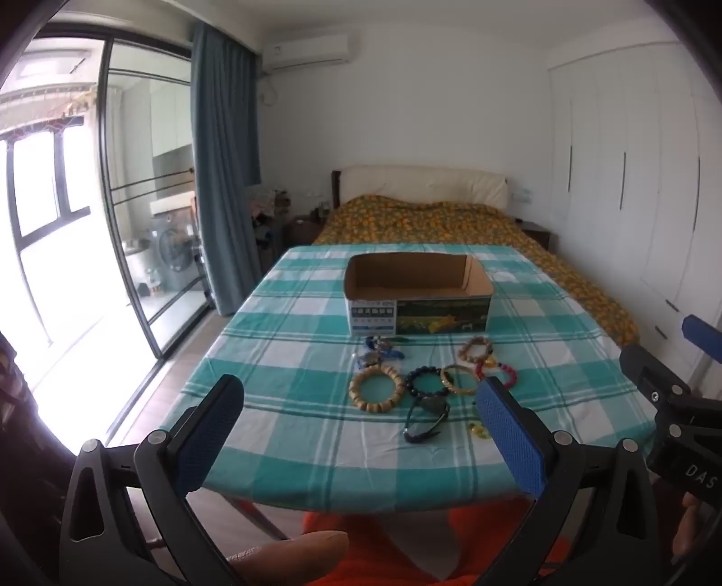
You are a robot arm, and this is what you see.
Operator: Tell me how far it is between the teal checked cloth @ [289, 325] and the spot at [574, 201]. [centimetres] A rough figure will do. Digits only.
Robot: 289
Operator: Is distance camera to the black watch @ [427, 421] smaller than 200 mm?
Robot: no
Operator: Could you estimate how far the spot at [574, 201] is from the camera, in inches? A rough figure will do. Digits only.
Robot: 80
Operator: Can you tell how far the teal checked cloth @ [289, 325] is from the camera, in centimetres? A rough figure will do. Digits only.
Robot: 58
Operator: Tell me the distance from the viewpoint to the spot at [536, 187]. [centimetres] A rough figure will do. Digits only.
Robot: 244
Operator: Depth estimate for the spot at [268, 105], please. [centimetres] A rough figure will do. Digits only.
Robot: 226
